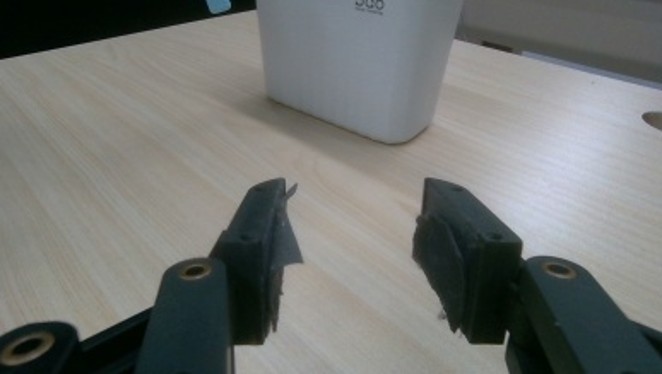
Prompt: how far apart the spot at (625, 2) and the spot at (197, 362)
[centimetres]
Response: ~171.0 cm

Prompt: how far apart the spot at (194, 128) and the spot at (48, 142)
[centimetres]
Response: ~10.2 cm

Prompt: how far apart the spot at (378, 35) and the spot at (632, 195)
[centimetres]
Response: ~19.1 cm

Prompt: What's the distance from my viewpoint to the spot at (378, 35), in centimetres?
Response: ~22.9 cm

